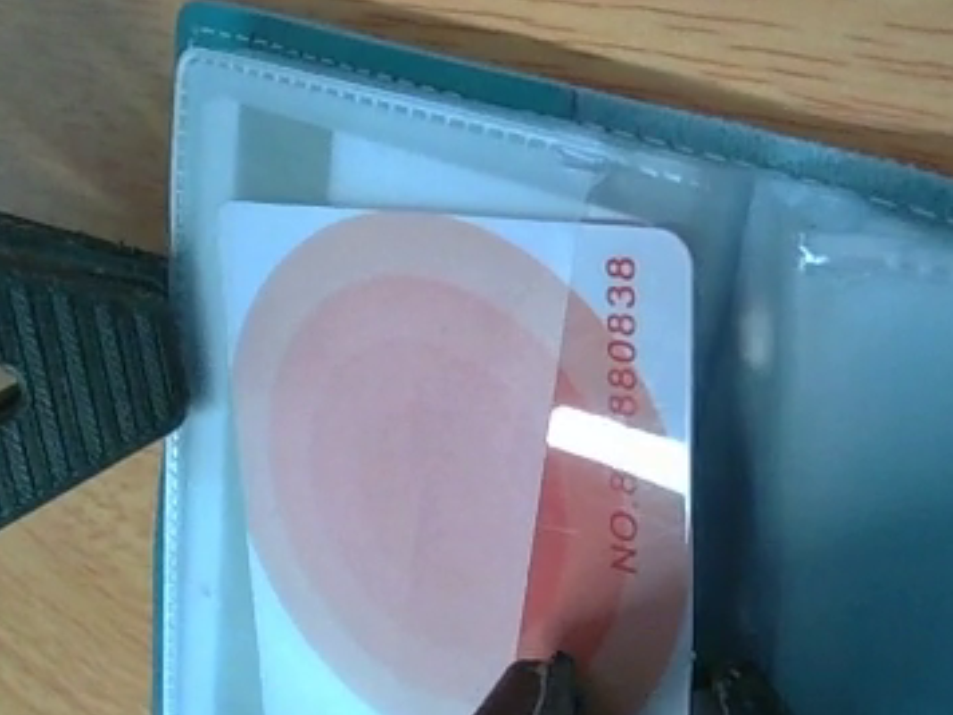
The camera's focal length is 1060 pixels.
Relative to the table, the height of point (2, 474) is 0.031 m.
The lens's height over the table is 0.079 m.
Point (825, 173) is 0.000 m above the table.
